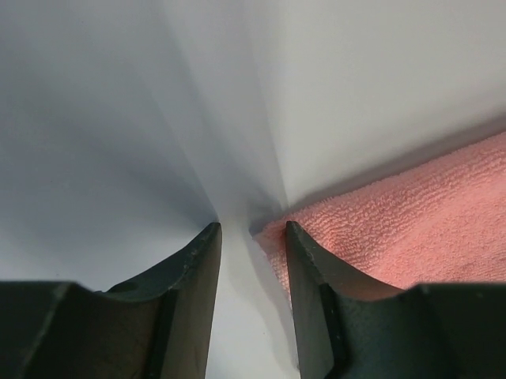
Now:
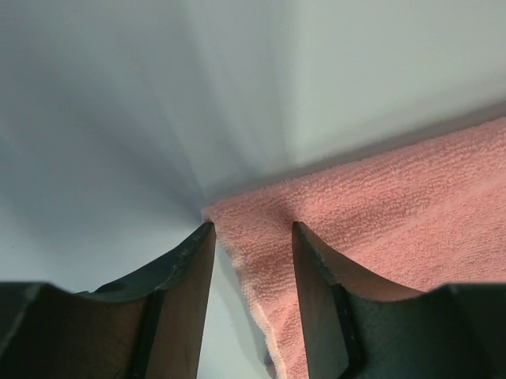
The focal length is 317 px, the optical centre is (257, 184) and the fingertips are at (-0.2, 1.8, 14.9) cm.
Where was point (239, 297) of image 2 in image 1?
[274, 305]
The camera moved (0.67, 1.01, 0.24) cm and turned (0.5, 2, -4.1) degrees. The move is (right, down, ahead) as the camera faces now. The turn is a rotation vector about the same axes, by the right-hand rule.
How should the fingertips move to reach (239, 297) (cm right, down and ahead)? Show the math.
In image 1: (274, 305)
Lens distortion: small, but the parallax is too slight for a reliable depth
Estimated depth ≈ 19.2 cm
Right of the camera = (x - centre x) * depth / focal length = (239 - 257) * 19.2 / 317 = -1.1 cm
Down from the camera = (y - centre y) * depth / focal length = (297 - 184) * 19.2 / 317 = 6.8 cm
Offset = (right, down, depth) - fingertips = (-1.1, 6.8, 19.2) - (-0.2, 1.8, 14.9) = (-0.9, 5.0, 4.3) cm
Between the fingers? no
